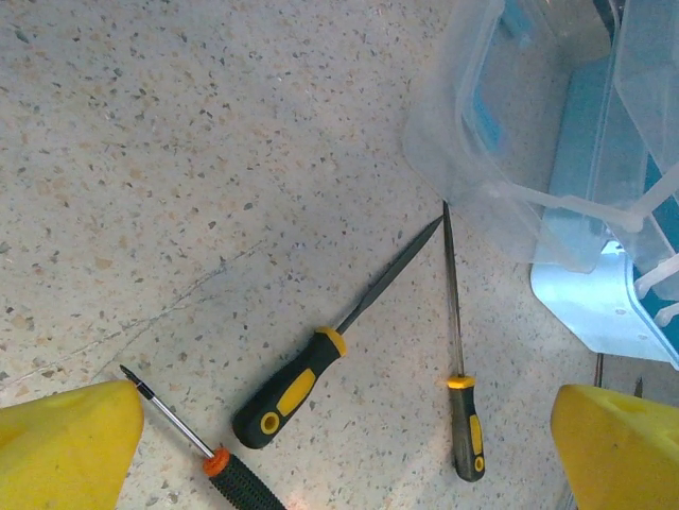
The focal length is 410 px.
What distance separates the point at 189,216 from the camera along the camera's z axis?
165 millimetres

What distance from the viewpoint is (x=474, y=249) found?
0.931 feet

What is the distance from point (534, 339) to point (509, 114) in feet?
0.586

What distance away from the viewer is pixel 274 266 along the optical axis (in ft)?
0.614

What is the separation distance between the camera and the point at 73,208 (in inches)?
5.54

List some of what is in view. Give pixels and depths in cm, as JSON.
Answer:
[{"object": "faint crack", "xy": [163, 310], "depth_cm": 15.7}]

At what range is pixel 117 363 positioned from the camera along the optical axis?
0.146 meters

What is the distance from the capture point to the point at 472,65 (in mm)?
215

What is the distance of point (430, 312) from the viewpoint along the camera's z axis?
0.823 ft

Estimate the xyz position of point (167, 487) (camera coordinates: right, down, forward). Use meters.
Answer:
(-0.064, 0.087, 0.152)

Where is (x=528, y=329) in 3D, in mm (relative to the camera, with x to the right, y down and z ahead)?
(148, 59, 321)

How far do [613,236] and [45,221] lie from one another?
306 millimetres

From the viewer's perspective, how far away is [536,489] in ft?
1.022

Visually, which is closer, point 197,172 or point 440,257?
point 197,172

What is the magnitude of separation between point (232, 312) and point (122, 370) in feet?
0.151

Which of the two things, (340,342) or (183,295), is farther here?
(340,342)

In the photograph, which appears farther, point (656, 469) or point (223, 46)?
point (223, 46)

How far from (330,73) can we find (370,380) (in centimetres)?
16.2
